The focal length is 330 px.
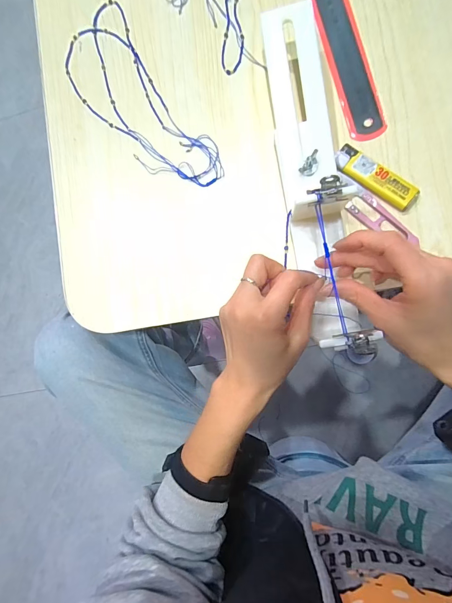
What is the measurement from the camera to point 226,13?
0.369 m

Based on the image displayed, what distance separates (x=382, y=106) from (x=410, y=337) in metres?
0.228

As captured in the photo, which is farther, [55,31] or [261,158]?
[55,31]

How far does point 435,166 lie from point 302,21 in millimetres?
177

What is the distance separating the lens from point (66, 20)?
39.3 centimetres

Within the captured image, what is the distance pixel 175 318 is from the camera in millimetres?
346

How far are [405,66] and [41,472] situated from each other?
108.3cm

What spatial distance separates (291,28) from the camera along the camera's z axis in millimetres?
315

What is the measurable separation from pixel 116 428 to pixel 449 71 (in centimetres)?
50.0

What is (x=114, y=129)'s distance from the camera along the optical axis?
1.215 ft

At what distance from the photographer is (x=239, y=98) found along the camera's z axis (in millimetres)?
356

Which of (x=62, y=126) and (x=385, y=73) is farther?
(x=62, y=126)

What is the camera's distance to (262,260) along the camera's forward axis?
0.885 feet

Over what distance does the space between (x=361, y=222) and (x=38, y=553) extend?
3.577 ft

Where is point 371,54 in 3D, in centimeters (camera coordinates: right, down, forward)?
(14.1, -23.9, 34.3)

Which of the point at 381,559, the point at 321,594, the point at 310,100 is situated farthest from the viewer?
the point at 310,100

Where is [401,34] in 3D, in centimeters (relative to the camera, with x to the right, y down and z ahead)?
(16.9, -25.6, 34.2)

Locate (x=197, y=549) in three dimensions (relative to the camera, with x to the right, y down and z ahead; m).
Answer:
(-0.026, 0.229, 0.297)

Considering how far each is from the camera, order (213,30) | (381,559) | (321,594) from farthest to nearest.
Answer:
1. (213,30)
2. (381,559)
3. (321,594)

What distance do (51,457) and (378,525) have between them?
32.37 inches

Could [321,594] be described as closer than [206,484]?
Yes

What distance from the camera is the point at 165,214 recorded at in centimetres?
35.7

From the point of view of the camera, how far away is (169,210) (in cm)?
35.7
